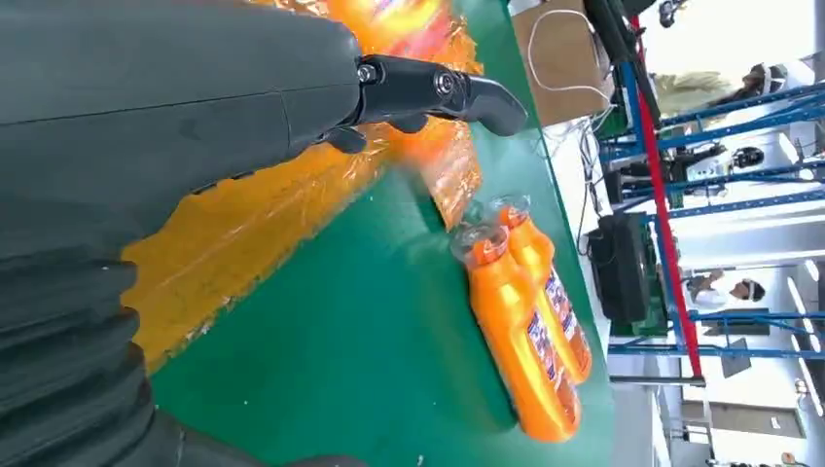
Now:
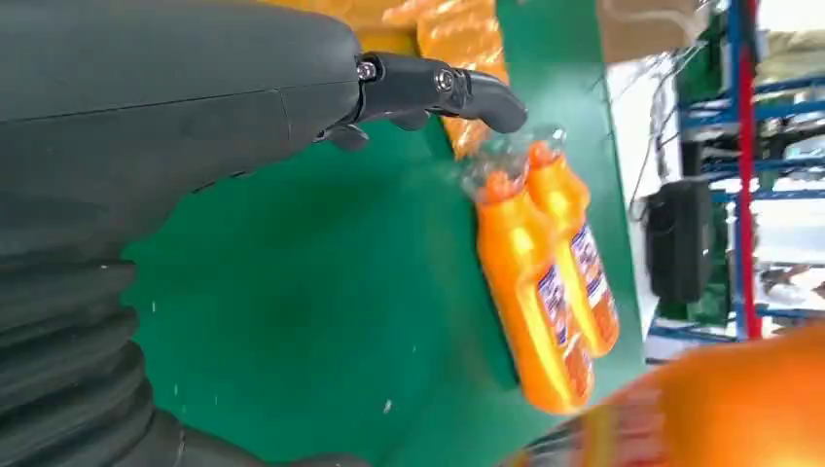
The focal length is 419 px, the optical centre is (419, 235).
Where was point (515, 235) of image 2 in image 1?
[504, 291]
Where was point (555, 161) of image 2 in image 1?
[525, 222]
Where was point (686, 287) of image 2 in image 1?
[633, 310]
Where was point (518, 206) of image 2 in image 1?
[503, 266]
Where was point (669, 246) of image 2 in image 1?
[614, 273]
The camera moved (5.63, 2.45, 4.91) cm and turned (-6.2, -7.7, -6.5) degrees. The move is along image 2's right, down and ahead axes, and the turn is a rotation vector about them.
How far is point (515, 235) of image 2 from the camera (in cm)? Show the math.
Same point in image 1: (504, 291)
Lens distortion: small
Corrected for the turn = (504, 291) rotated by (6.2, 7.7, 6.5) degrees = (559, 259)
Shift in x = 559 - 515 = 44 px
Pixels from centre = 559 - 419 = 140 px
Depth = (focal length × move right - pixels from centre × move ahead) / shift = (419 × 5.63 - 140 × 4.91) / 44 = (2358.97 - 687.4) / 44 = 1671.57 / 44 = 38.0 cm
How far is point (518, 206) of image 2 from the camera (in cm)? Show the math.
Same point in image 1: (503, 266)
Lens distortion: small
Corrected for the turn = (503, 266) rotated by (6.2, 7.7, 6.5) degrees = (561, 234)
Shift in x = 561 - 518 = 43 px
Pixels from centre = 561 - 419 = 142 px
Depth = (focal length × move right - pixels from centre × move ahead) / shift = (419 × 5.63 - 142 × 4.91) / 43 = (2358.97 - 697.22) / 43 = 1661.75 / 43 = 38.6 cm
